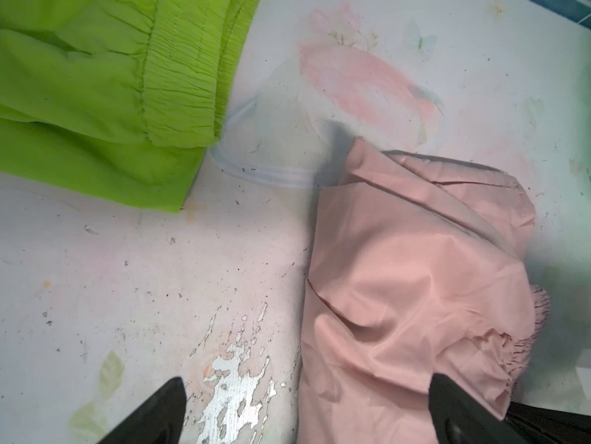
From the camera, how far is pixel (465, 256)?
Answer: Its depth is about 20.4 centimeters.
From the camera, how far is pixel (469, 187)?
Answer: Its depth is about 26.0 centimeters.
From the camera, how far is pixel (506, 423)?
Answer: Its depth is about 22.9 centimeters.
